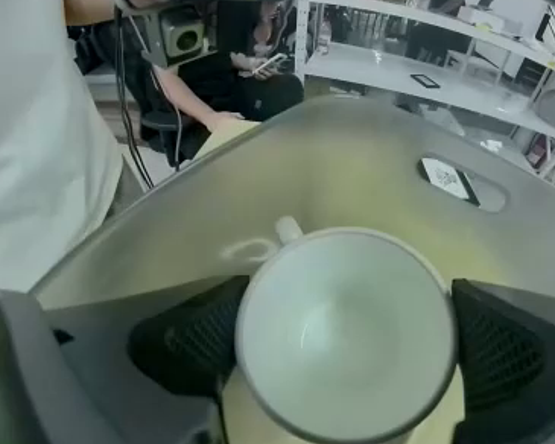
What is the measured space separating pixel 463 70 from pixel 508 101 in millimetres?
437

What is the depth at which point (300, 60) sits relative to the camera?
0.983 meters

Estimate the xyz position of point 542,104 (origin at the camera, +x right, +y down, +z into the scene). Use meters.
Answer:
(1.733, -0.708, 0.712)

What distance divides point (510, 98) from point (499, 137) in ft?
1.782

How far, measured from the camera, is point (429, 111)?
122.9 centimetres

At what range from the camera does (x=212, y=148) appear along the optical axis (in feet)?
1.641

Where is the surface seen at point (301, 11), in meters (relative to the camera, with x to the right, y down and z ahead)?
(0.046, -0.949, 0.776)

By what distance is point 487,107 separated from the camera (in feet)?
2.702

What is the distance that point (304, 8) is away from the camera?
76.1 centimetres

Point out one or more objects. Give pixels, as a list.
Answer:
- basket [368, 142]

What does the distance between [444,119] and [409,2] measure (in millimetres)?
836

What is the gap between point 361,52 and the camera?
116.2 cm

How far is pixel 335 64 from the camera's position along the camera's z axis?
1028 mm

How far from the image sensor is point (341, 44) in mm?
1223
